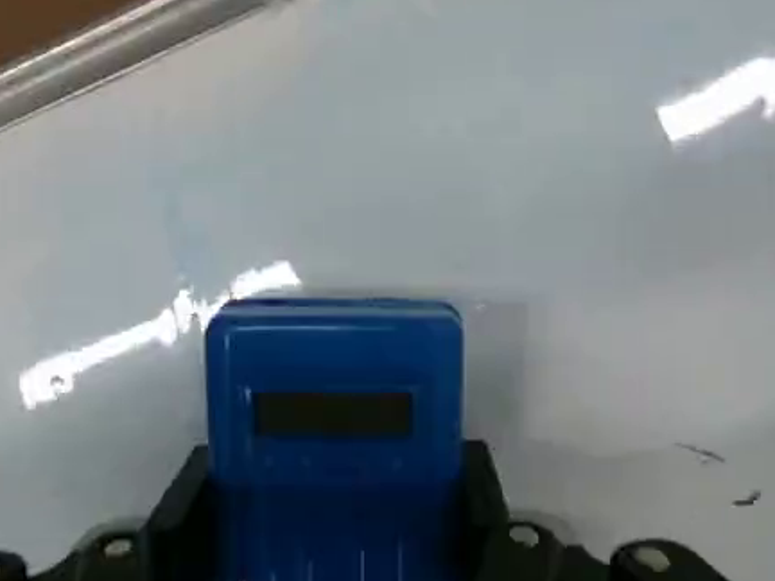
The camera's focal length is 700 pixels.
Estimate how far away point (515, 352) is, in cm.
16.1
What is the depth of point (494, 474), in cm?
13.1
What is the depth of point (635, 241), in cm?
15.6
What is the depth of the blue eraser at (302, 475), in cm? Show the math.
Actual span ≈ 4.7 cm
Opposite edges: (212, 475), (458, 475)
Apparent span = 458 - 212 = 246 px
Distance = focal length · actual span / apparent span = 700 · 4.7 / 246 = 13.4 cm
